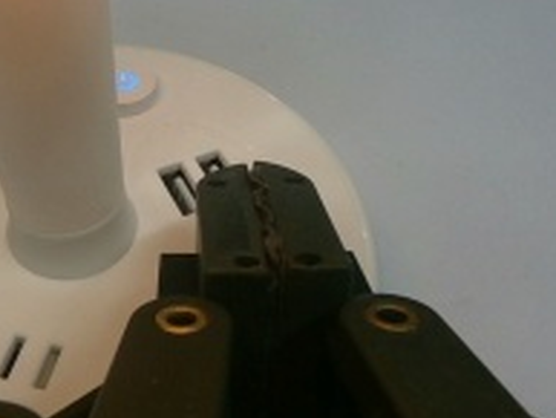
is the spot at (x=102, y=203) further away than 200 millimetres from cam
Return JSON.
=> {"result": false}
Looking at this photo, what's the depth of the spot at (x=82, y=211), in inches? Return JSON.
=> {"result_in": 4}
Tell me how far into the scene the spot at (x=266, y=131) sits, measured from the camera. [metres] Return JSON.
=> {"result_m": 0.14}
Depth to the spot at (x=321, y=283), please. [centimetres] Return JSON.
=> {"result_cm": 8}
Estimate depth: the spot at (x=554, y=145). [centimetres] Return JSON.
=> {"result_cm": 19}
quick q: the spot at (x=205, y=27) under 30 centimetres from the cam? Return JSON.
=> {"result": true}
